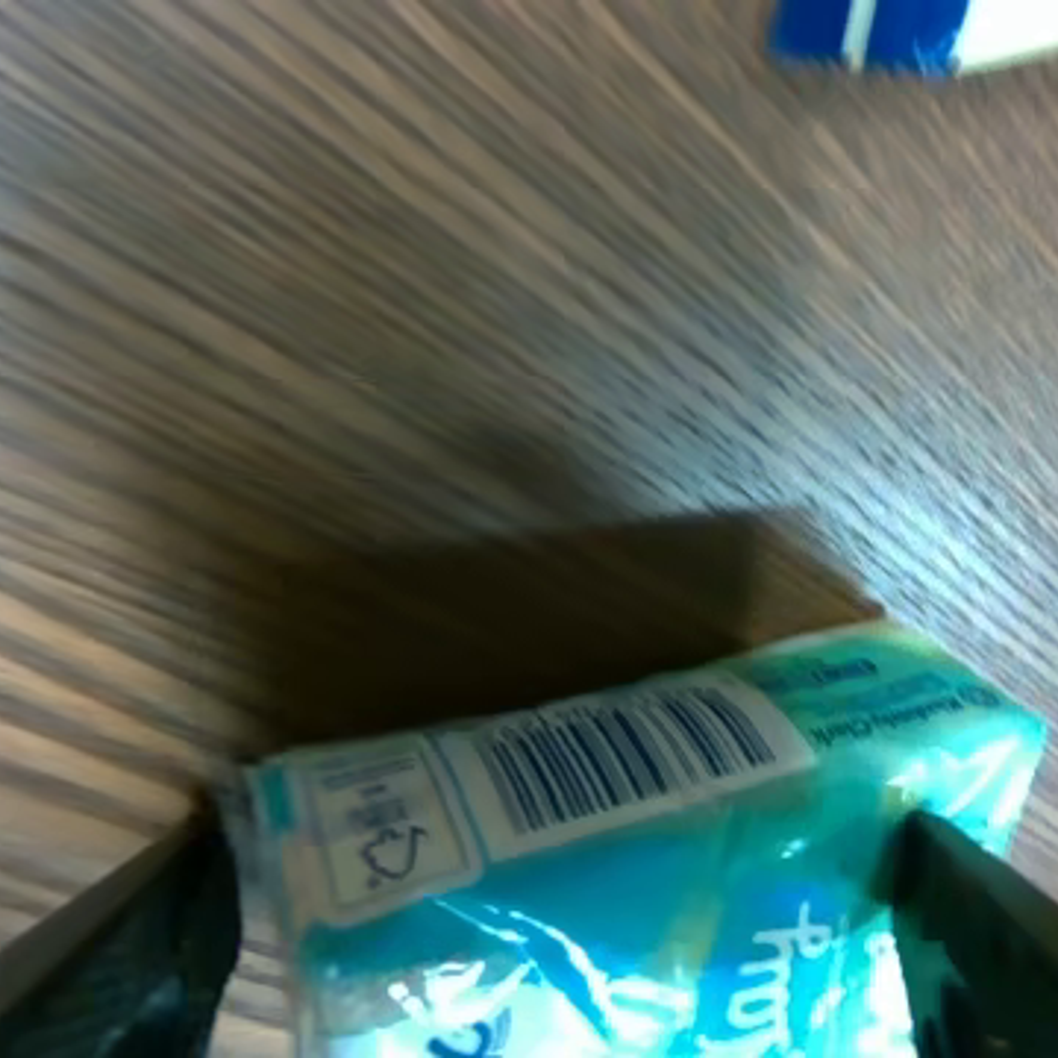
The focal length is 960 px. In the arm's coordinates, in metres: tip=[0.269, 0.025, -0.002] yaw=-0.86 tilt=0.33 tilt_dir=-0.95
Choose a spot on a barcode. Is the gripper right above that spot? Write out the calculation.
Barcode: at (586, 759)
Spot straight below the gripper: (556, 868)
Error right in the picture ~ 0.003 m
Error up in the picture ~ 0.014 m
Picture right, in the arm's axes = (cos(yaw), sin(yaw)) = (cos(-0.86), sin(-0.86)) = (0.652, -0.758)
Picture up, in the arm's axes = (-sin(yaw), cos(yaw)) = (0.758, 0.652)
Move = error right * picture right + error up * picture up = 0.003 * (0.652, -0.758) + 0.014 * (0.758, 0.652) = (0.013, 0.007) m
Goal = tip + move = (0.269, 0.025) + (0.013, 0.007) = (0.282, 0.032) m
Distance to move = sqrt(0.013**2 + 0.007**2) = 0.015 m
Lined up (within 0.02 m)? 0.015 < 0.02, so yes
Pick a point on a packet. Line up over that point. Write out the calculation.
Packet: at (574, 871)
Spot straight below the gripper: (556, 868)
Error right in the picture ~ -0.002 m
Error up in the picture ~ 0.011 m
Picture right, in the arm's axes = (cos(yaw), sin(yaw)) = (cos(-0.86), sin(-0.86)) = (0.652, -0.758)
Picture up, in the arm's axes = (-sin(yaw), cos(yaw)) = (0.758, 0.652)
Move = error right * picture right + error up * picture up = -0.002 * (0.652, -0.758) + 0.011 * (0.758, 0.652) = (0.007, 0.009) m
Goal = tip + move = (0.269, 0.025) + (0.007, 0.009) = (0.276, 0.034) m
Distance to move = sqrt(0.007**2 + 0.009**2) = 0.011 m
Lined up before the move (within 0.02 m)? 0.011 < 0.02, so yes
